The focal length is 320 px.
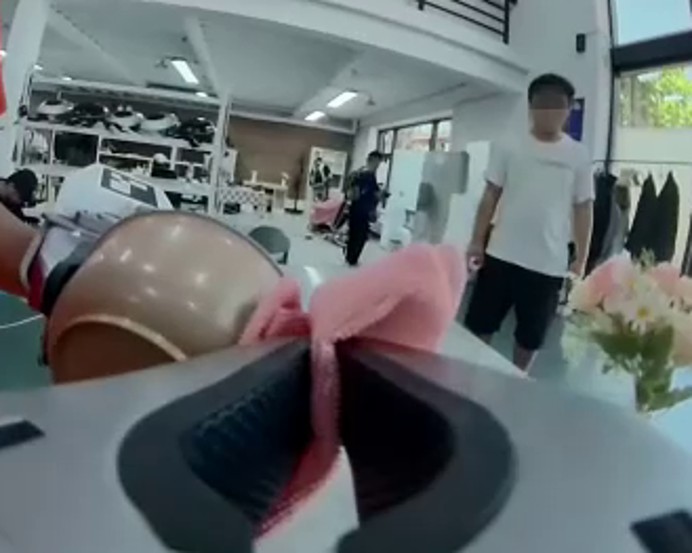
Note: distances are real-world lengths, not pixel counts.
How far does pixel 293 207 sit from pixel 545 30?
5175mm

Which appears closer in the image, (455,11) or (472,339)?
(472,339)

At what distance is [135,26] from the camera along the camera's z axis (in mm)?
2557

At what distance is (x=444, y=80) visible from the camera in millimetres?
3717

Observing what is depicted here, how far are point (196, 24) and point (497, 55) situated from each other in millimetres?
3397

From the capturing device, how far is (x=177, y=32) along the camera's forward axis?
9.111 ft

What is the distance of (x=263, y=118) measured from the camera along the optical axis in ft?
17.952

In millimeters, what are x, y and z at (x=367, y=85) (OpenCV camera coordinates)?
(356, -2907, 4247)

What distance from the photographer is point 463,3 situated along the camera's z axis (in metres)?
2.595

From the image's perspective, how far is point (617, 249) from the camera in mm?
2199

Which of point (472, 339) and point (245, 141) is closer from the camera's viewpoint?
point (472, 339)

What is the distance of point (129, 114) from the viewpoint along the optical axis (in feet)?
7.261

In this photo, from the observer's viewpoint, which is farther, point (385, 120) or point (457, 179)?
point (385, 120)

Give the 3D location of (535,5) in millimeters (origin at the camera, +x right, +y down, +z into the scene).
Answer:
(2281, -2911, 2431)

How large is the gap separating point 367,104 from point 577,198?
4429 mm

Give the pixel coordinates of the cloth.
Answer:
[371, 295]

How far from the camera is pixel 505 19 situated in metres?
2.783

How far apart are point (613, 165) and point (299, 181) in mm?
5198
